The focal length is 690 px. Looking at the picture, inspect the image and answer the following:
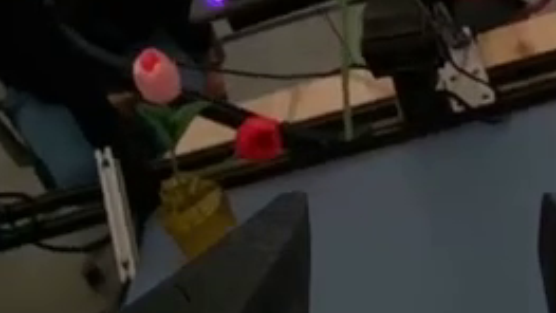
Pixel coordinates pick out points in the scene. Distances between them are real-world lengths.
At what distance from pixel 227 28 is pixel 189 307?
125.6 centimetres

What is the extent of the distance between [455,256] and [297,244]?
0.596 meters

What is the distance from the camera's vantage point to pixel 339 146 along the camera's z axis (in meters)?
0.830

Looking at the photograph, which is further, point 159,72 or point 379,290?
point 379,290

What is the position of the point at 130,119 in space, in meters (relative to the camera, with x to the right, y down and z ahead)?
(-0.167, -0.044, 0.817)

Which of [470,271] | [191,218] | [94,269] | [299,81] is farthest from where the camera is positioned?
[94,269]

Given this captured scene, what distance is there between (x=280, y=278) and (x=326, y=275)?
0.630 meters

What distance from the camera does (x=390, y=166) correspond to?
2.585 ft

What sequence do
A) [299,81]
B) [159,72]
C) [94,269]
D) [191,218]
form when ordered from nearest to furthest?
1. [159,72]
2. [191,218]
3. [299,81]
4. [94,269]

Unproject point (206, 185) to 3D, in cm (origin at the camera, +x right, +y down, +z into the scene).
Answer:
(-7.4, 2.9, 74.9)

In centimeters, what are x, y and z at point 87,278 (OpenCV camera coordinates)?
(-57.1, 36.7, 221.9)

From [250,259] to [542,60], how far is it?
31.58 inches

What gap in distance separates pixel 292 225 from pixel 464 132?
725mm

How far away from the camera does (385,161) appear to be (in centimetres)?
79.7

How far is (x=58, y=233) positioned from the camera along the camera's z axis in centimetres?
93.2

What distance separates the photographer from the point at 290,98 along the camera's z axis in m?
0.959

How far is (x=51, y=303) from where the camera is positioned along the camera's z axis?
218.4 centimetres

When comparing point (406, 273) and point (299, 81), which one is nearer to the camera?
point (406, 273)

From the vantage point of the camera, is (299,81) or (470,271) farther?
(299,81)

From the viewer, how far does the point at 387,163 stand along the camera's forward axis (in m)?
0.793

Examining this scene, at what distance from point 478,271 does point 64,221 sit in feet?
1.792

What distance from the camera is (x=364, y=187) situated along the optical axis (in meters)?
0.776

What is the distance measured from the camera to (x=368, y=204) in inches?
29.68
